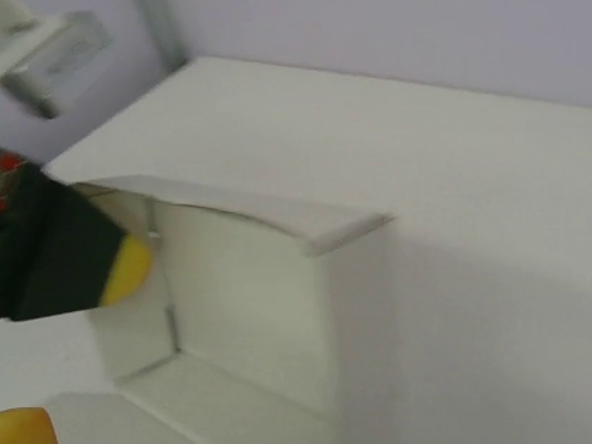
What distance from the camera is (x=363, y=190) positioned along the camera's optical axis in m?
0.514

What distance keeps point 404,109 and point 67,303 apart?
46.1 centimetres

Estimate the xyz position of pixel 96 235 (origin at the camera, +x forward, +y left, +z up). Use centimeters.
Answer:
(22.6, 8.0, -0.5)

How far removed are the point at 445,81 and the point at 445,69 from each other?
0.55 inches

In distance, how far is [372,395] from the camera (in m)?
0.356

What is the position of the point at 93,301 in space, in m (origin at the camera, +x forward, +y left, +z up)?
(0.229, 0.082, -0.033)

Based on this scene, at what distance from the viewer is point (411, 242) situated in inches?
17.73

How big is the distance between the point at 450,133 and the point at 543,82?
4.15 inches

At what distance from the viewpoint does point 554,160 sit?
1.592 ft

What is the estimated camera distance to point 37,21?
21.0 cm

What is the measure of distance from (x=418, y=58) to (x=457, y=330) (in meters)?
0.344

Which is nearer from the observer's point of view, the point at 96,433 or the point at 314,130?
the point at 96,433

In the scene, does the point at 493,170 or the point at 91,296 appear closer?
the point at 91,296

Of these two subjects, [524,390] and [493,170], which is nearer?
[524,390]

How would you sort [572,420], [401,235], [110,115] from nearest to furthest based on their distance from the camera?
[572,420], [401,235], [110,115]

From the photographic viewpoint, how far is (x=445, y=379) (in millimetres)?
352

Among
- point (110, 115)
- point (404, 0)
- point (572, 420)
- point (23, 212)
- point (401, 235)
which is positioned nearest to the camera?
point (23, 212)

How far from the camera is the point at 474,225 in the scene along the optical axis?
1.470 feet

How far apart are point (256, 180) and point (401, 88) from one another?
211mm

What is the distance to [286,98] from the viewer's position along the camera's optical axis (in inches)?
26.61

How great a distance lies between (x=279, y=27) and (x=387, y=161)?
272mm

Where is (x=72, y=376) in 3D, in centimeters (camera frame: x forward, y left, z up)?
(42.6, 16.9, -11.7)

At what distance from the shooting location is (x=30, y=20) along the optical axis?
22.2 cm
